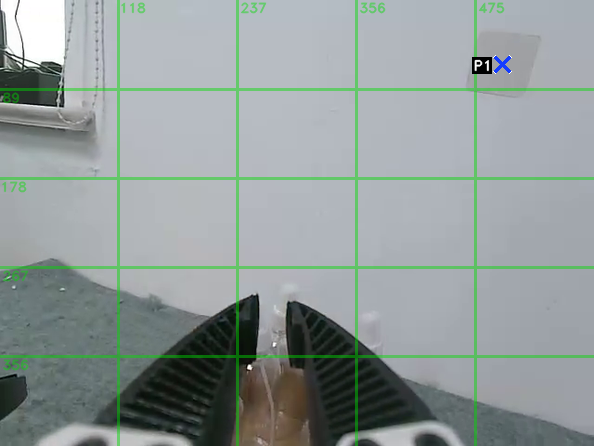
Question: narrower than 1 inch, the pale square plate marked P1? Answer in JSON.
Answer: {"result": false}

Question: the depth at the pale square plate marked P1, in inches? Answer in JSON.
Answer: {"result_in": 20.0}

